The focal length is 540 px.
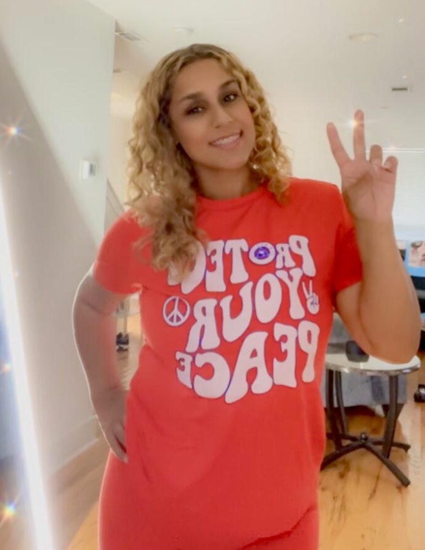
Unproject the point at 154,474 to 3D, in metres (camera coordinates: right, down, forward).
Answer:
(-0.08, 0.28, 0.77)

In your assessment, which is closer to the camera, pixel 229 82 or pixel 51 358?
pixel 229 82

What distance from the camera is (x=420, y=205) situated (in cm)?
509

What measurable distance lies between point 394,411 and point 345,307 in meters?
1.81

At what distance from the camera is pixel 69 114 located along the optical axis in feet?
7.38

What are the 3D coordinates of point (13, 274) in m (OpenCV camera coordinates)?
(-0.72, 0.00, 1.97)

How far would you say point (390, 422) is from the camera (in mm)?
2411

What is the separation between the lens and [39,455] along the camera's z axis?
2.25 m

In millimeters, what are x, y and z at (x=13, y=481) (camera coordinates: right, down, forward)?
(-718, 746, 1996)

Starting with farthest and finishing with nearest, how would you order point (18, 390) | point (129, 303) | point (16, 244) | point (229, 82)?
point (129, 303), point (16, 244), point (18, 390), point (229, 82)

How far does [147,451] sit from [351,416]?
2.46 m

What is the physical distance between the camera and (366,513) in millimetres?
2094

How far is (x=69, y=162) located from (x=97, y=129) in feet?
0.90

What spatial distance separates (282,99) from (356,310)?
3.61 metres

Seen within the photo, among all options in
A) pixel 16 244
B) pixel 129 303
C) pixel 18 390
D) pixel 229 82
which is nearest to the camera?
pixel 229 82

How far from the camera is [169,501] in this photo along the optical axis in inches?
29.7

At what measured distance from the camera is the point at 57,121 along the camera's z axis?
2177 millimetres

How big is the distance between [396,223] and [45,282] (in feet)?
12.5

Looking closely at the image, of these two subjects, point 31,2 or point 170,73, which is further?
point 31,2

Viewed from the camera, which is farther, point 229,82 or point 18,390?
point 18,390

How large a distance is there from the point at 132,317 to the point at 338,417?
2439 mm

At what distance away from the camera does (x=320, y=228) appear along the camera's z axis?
763mm

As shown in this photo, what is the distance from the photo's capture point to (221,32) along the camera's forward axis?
264 centimetres
